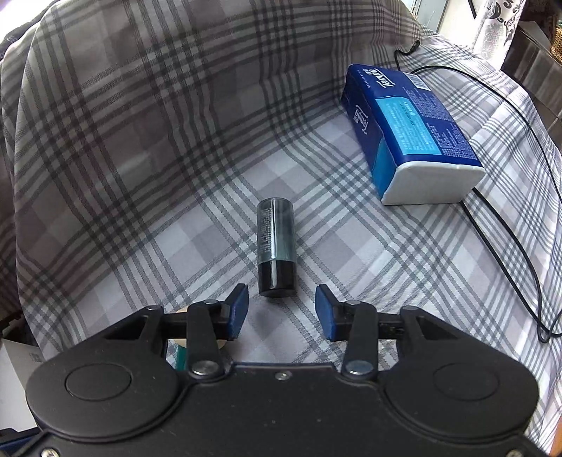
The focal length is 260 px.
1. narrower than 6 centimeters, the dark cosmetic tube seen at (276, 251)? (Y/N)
Y
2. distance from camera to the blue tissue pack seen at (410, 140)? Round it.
about 18 centimeters
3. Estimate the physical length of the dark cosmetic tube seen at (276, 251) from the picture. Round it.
about 7 centimeters
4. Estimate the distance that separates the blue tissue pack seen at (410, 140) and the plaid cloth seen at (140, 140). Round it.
about 20 centimeters
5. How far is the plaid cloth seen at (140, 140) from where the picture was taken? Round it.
about 16 centimeters
